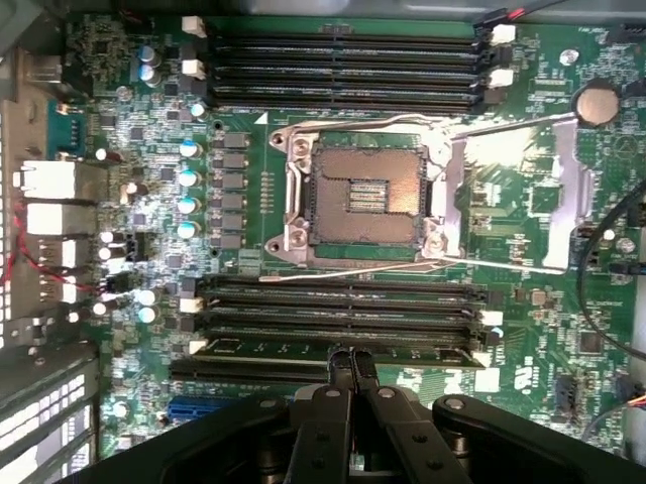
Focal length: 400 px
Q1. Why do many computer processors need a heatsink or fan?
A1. They give off heat as they work, and cooling keeps them from slowing down or being damaged.

Q2. The spot at (558, 88): more than 0.3 metres from the lens or not? Write 1 for yes and 0 for no.
A2. 0

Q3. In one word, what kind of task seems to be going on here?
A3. Assembly

Q4. 0.4 metres — is the spot at (20, 295) closer than that to the camera? Write 1 for yes and 0 for no.
A4. 1

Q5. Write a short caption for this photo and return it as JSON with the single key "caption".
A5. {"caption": "A black gripper reaching over a green computer motherboard"}

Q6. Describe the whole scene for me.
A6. A green circuit board is seen from above inside a metal case, with a metal-framed socket in the middle and rows of long black slots on either side of it. Black gripper fingers reach in from the bottom edge, next to a green memory stick. Ports line the left side, and a few cables run along the edges.

Q7. The ram located at (263, 348) from the open processor socket located at (363, 202), distance? Roughly is fine.
A7. 0.09 metres

